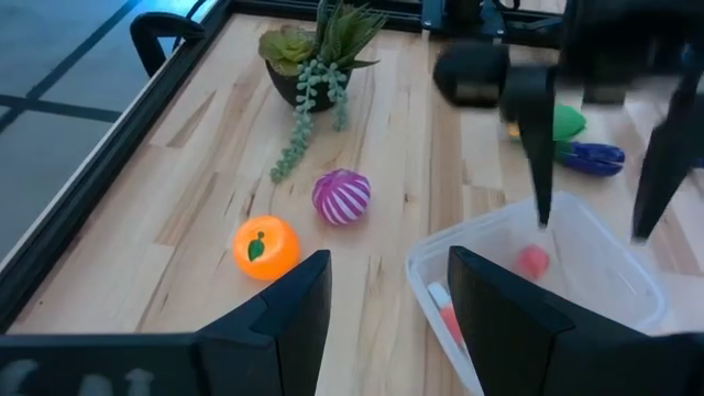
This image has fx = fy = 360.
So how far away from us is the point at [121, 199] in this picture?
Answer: ~35.4 cm.
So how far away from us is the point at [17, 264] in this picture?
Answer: ~29.3 cm.
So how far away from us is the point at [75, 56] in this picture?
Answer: ~205.2 cm.
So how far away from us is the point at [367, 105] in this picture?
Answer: ~45.2 cm.
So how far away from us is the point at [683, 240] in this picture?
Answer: ~34.9 cm.
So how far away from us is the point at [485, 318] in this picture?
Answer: ~8.1 cm.
